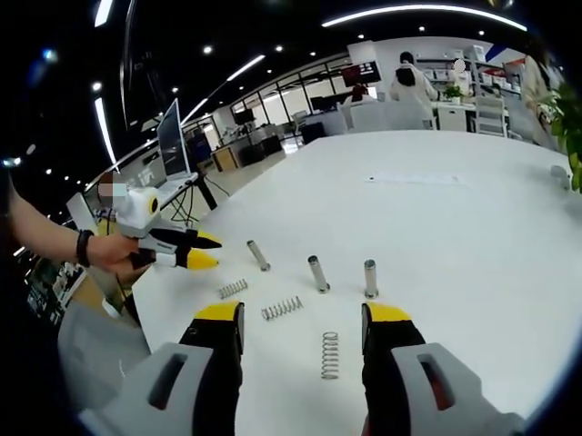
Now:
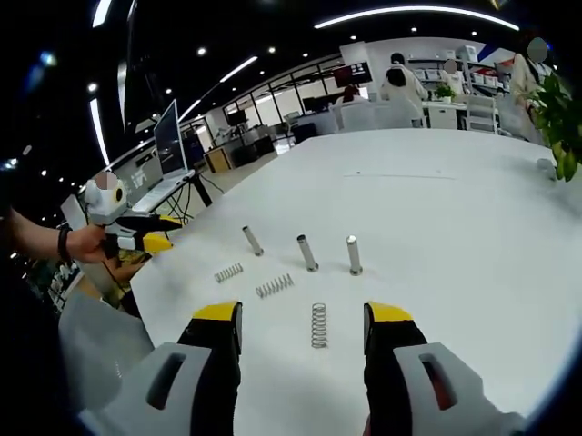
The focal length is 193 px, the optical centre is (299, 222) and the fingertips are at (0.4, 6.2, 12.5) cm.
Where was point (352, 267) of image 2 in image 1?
[367, 289]
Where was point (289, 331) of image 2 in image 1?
[297, 357]
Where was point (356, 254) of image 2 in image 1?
[374, 278]
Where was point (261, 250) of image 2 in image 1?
[267, 265]
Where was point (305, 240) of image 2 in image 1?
[316, 261]
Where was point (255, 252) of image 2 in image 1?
[261, 266]
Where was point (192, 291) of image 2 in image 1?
[194, 303]
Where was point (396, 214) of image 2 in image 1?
[412, 228]
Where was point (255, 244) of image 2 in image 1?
[262, 259]
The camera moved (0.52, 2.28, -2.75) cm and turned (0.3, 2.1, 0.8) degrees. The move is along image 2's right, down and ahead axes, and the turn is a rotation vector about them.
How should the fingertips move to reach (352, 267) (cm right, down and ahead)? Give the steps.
In image 1: (367, 289)
Lens distortion: too large to triangulate
Estimated depth ≈ 23.4 cm
Right of the camera ≈ 6.7 cm
Down from the camera ≈ 5.7 cm
From the fingertips = (right, down, depth) − fingertips = (6.7, 5.7, 23.4) − (0.4, 6.2, 12.5) = (6.3, -0.5, 10.9) cm
Between the fingers? no
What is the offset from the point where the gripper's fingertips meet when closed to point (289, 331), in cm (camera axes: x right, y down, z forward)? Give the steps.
In image 1: (297, 357)
Lens distortion: too large to triangulate
Estimated depth ≈ 19.5 cm
Right of the camera ≈ -1.1 cm
Down from the camera ≈ 12.6 cm
From the fingertips = (right, down, depth) − fingertips = (-1.1, 12.6, 19.5) − (0.4, 6.2, 12.5) = (-1.5, 6.4, 7.0) cm
Between the fingers? no
